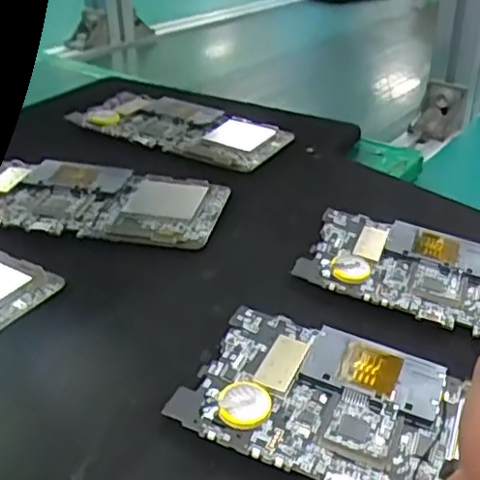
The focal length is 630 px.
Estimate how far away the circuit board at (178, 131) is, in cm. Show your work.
Endpoints: (65, 116), (294, 138)
Real size ≈ 16.6 cm
Size in pixels = √((294 − 65)² + (138 − 116)²) = 230 px
Distance from the camera = focal length × real size ÷ size in pixels = 630 × 16.6 ÷ 230 = 45.5 cm
